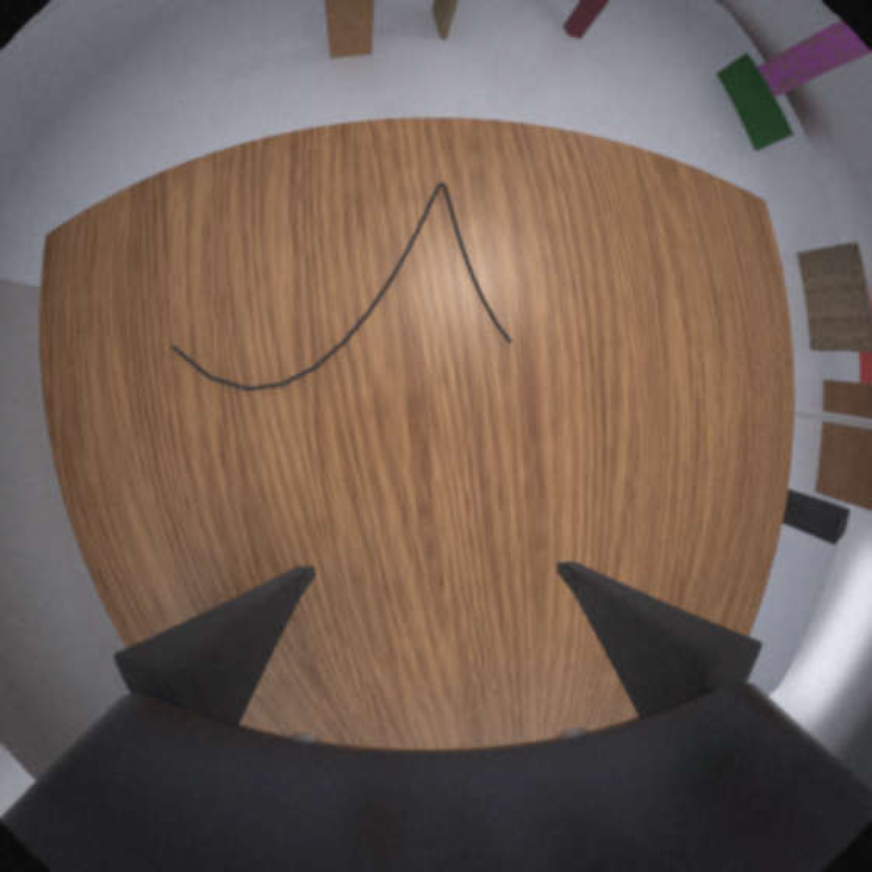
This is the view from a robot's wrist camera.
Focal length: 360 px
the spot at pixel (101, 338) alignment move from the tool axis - left: 30.4 centimetres; up: 12.8 centimetres
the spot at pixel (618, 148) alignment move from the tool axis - right: 19.8 centimetres; up: 34.5 centimetres
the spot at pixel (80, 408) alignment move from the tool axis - left: 34.0 centimetres; up: 6.5 centimetres
